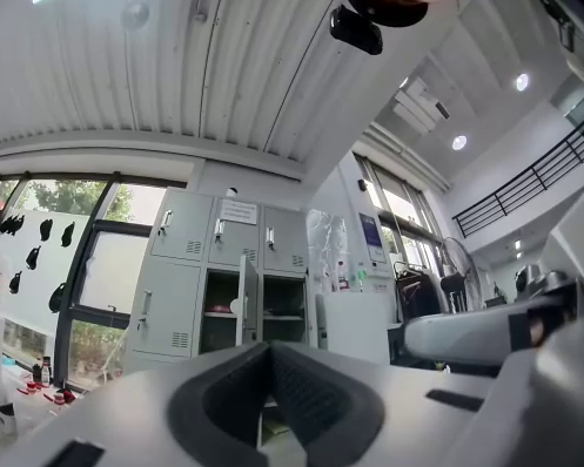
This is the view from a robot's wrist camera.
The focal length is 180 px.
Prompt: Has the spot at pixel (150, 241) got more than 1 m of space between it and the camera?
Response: no

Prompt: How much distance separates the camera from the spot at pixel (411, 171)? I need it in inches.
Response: 199.1 in

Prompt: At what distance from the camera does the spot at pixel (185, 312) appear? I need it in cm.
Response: 63.5 cm

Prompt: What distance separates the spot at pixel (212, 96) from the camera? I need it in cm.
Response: 132.8 cm

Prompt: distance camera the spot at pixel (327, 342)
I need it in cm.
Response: 79.9 cm

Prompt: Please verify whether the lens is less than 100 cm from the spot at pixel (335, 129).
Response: no

